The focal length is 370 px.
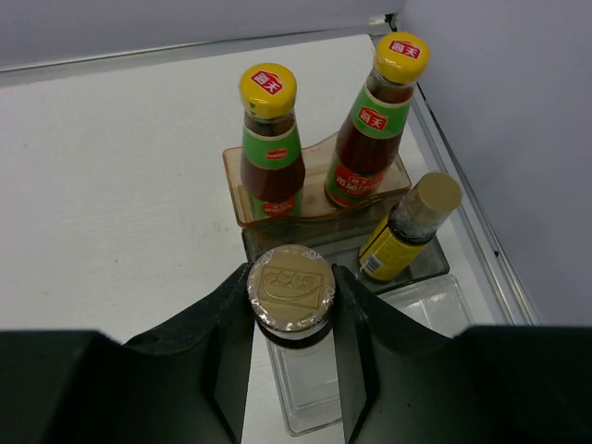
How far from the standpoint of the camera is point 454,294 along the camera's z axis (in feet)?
1.165

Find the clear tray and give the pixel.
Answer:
(421,298)

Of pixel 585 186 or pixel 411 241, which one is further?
pixel 585 186

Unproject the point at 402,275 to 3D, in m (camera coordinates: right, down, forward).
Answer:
(0.098, 0.049, 0.324)

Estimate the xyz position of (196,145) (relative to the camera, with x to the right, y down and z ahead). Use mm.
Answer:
(-108, -84, 410)

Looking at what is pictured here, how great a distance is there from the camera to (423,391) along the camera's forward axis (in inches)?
1.89

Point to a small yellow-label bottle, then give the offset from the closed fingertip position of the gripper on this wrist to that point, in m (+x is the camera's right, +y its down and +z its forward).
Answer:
(405, 229), offset (0.078, -0.014, 0.104)

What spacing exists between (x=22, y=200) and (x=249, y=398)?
0.307 m

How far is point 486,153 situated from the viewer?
0.416 m

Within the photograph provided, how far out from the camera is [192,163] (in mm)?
401

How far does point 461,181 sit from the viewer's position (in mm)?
436

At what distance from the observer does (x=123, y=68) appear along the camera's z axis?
45.9 centimetres

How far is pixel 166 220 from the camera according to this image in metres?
0.373

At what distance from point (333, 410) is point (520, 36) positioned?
0.383 m

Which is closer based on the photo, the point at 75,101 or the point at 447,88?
the point at 75,101

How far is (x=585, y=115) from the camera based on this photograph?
29.7 cm

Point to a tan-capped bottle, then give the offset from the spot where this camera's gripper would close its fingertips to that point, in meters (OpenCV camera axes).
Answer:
(291, 285), offset (0.000, -0.001, -0.037)

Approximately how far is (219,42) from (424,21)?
0.275m

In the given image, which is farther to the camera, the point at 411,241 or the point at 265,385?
the point at 265,385

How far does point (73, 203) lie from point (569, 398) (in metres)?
0.429
